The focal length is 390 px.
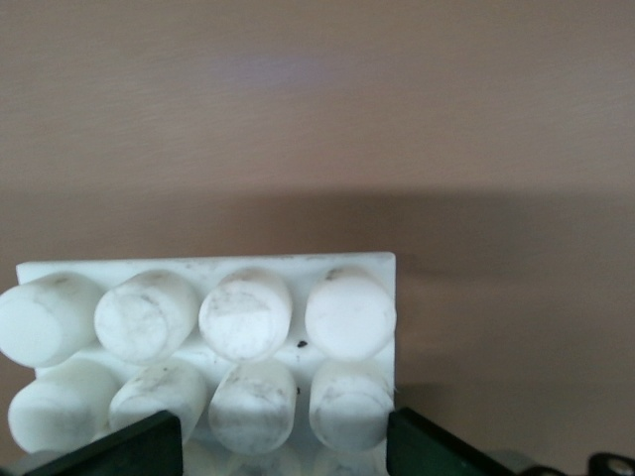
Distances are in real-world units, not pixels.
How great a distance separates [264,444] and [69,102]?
0.13 metres

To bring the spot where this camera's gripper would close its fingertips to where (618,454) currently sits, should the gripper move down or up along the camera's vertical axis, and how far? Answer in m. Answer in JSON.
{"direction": "down", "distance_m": 0.022}

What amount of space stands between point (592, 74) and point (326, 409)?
0.13 metres

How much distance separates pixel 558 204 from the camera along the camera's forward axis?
131 millimetres

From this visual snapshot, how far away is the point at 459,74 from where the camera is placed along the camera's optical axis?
12.5 cm

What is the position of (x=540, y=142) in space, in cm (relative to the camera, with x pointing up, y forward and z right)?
(3.3, 12.8, 7.4)

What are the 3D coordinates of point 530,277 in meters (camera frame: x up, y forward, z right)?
(-0.013, 0.136, 0.075)

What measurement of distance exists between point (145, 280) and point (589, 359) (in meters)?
0.16

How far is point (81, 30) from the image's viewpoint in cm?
12.4

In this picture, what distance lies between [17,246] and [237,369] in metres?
0.09

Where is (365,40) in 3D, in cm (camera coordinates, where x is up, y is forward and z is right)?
(6.4, 12.3, 1.5)

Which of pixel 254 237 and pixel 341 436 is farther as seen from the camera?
pixel 254 237

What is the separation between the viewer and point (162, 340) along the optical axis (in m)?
0.10

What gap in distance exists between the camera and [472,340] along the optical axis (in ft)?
0.46

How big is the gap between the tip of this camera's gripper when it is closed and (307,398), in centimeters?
4.3

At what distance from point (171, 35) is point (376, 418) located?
0.439 ft

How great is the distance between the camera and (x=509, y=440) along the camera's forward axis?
147 millimetres

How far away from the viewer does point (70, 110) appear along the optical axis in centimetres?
12.8

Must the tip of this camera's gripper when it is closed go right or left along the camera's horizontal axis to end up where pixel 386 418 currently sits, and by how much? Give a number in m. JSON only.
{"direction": "right", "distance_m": 0.029}

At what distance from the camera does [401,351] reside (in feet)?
0.46

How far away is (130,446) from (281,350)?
0.154 ft

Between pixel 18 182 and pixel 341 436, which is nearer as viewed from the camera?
pixel 341 436

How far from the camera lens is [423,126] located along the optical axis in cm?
12.8

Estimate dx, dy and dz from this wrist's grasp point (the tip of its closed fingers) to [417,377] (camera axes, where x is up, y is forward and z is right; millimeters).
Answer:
(8, -20, 47)
